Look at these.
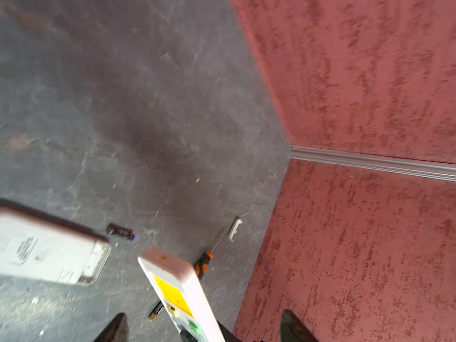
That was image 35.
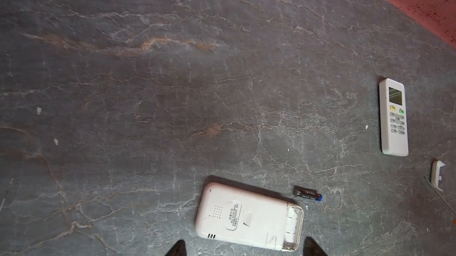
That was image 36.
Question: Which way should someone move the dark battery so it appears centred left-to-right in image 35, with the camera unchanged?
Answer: Right

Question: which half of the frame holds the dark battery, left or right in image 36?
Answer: Right

